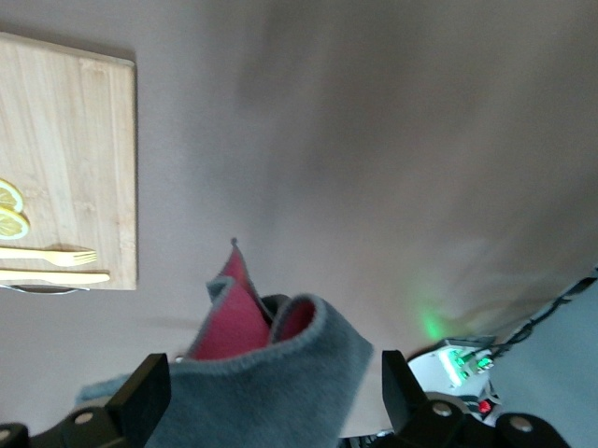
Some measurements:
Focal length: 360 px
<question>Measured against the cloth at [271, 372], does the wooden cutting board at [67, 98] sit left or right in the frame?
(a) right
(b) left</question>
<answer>(b) left</answer>
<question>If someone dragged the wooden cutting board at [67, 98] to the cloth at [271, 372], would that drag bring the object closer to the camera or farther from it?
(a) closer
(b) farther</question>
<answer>(a) closer</answer>
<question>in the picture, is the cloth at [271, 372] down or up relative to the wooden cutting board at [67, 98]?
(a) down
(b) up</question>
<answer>(a) down</answer>
